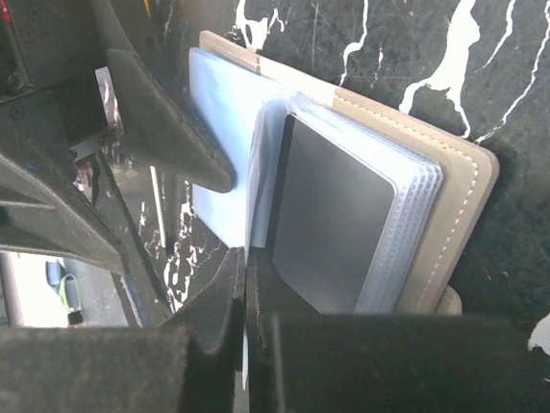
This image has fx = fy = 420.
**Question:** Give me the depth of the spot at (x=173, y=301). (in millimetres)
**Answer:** 340 mm.

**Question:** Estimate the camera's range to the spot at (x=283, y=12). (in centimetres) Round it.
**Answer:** 17 cm.

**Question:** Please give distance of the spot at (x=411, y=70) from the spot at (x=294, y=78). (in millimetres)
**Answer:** 47 mm.

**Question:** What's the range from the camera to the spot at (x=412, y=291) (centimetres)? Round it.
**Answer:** 12 cm.

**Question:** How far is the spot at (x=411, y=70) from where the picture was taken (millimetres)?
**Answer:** 123 mm.

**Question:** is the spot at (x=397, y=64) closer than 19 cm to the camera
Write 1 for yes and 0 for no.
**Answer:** 1

